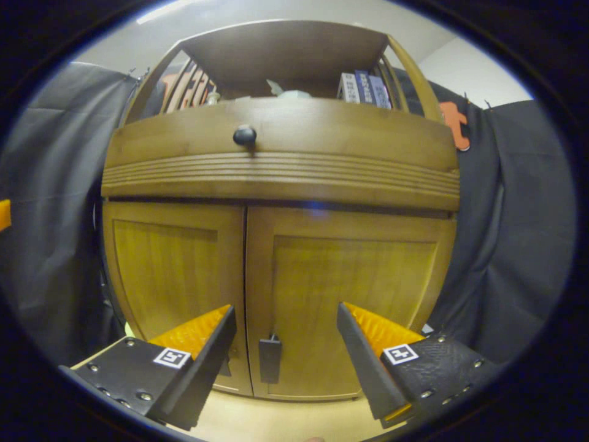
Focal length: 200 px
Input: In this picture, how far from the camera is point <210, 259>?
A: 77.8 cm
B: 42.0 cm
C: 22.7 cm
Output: C: 22.7 cm
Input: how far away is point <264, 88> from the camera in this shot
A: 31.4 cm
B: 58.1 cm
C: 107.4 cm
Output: B: 58.1 cm
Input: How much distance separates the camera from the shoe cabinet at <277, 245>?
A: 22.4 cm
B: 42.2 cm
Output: A: 22.4 cm
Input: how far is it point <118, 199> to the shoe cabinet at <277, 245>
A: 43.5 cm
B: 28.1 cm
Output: B: 28.1 cm
